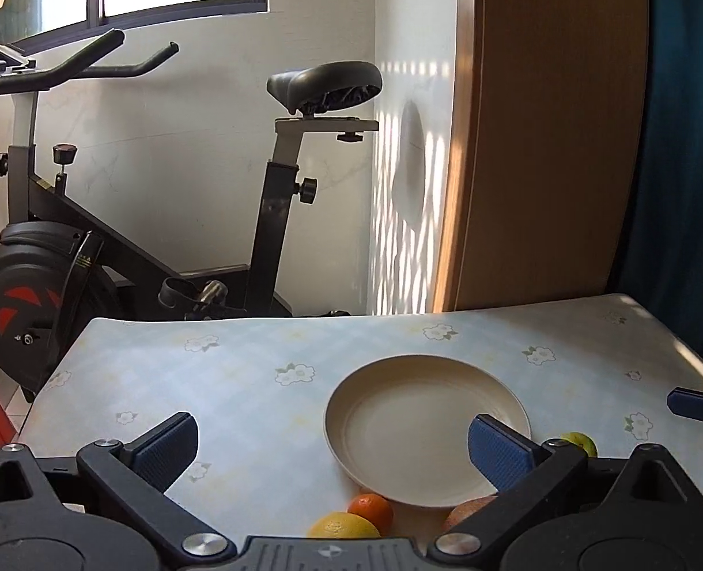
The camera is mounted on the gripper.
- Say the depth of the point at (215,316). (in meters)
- I'd say 0.731 m.
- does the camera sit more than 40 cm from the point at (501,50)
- Yes
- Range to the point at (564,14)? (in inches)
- It's 17.9 in away.
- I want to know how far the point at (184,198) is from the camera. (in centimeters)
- Somewhere near 110.2 cm.
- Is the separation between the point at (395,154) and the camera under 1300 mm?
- Yes
